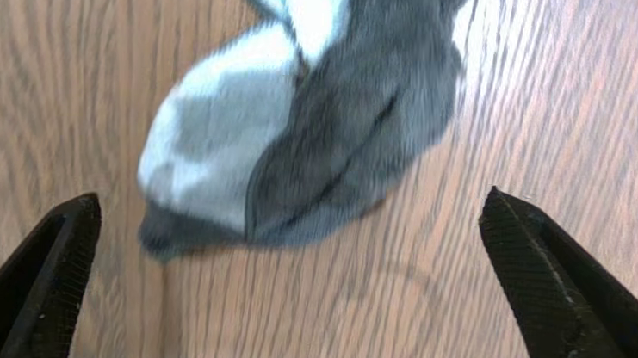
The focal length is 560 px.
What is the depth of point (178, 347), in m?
0.336
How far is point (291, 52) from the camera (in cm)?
24.2
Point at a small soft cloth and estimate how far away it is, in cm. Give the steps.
Pixel: (280, 150)
Endpoints: (206, 59), (446, 122)
Apparent span = √((446 − 206)² + (122 − 59)²) = 248 px
Physical span ≈ 10.8 cm
Distance = focal length × physical span ÷ apparent span = 560 × 10.8 ÷ 248 = 24.4 cm
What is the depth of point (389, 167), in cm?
22.6
